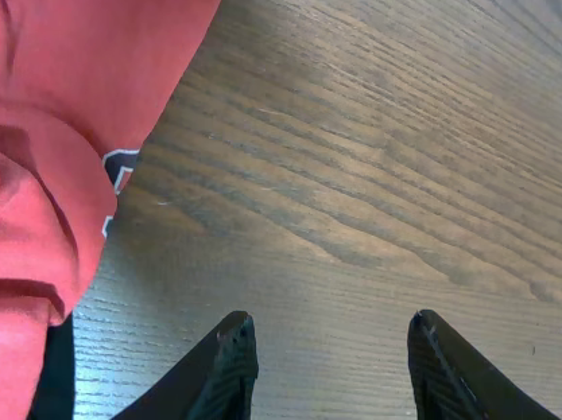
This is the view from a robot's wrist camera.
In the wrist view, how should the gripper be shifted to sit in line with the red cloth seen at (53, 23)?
It needs 10.8 cm to the left and 5.2 cm up.
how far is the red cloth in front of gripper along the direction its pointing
Approximately 10.6 cm.
